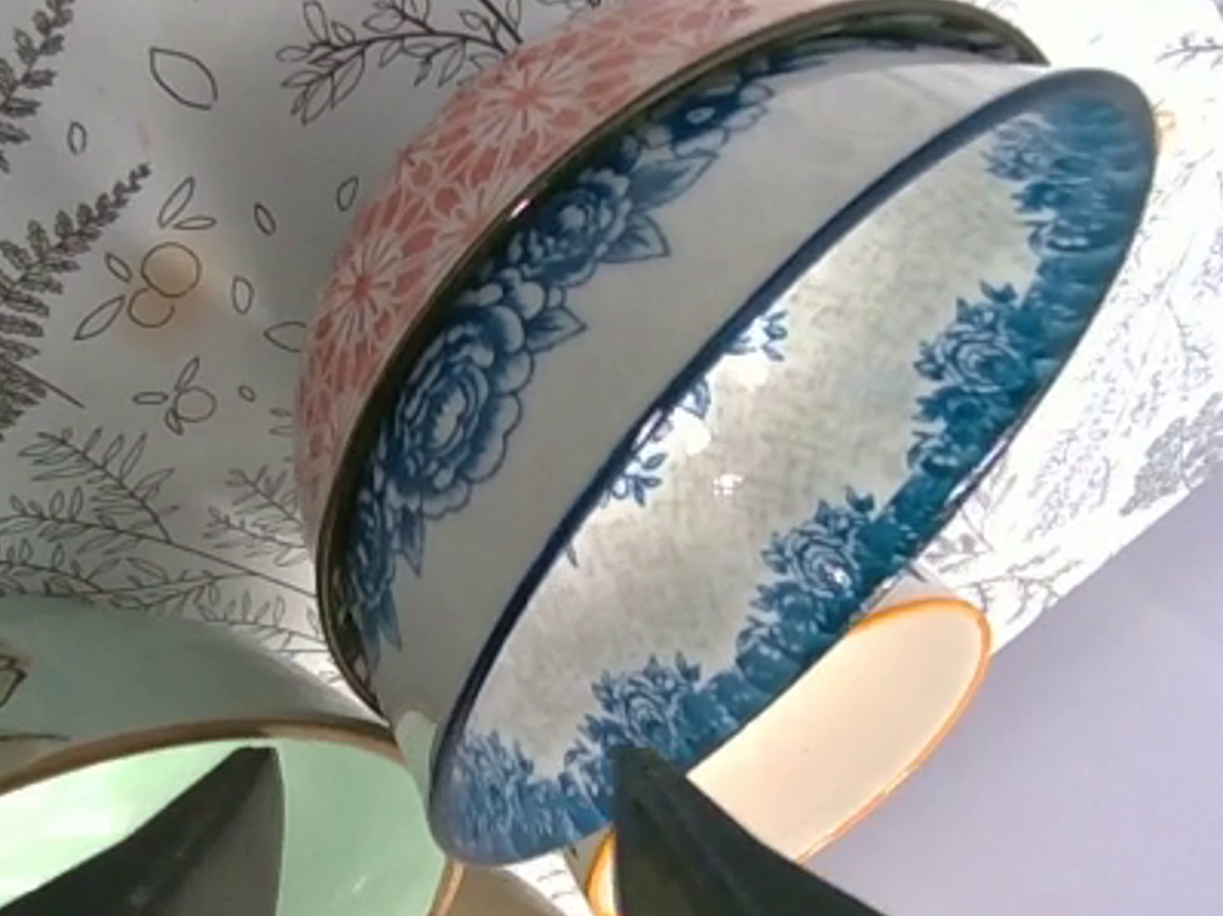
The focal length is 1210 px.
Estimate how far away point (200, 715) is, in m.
0.143
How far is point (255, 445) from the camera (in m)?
0.197
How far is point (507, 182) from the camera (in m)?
0.117
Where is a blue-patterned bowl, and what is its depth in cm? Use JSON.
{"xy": [921, 255], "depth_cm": 17.2}
